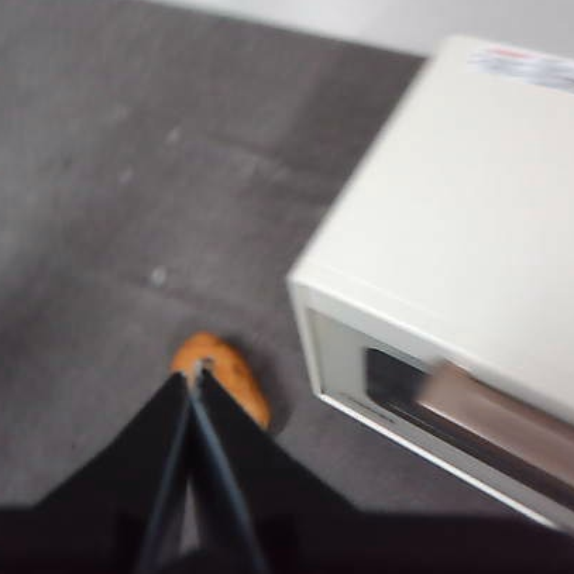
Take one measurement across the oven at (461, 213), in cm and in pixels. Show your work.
Physical size ≈ 28.6 cm
Endpoints: (461, 38), (461, 478)
Size in the image = 478 - 38 = 440 px
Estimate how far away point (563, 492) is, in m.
0.31
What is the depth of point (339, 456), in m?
0.47
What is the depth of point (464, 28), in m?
0.62
